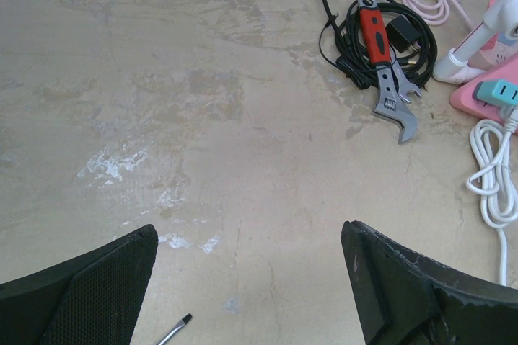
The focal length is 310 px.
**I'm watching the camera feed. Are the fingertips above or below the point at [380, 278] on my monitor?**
above

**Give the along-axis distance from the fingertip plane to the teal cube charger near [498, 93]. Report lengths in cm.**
~27.7 cm

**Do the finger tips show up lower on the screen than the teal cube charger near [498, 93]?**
yes

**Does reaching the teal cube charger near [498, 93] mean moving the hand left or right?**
right

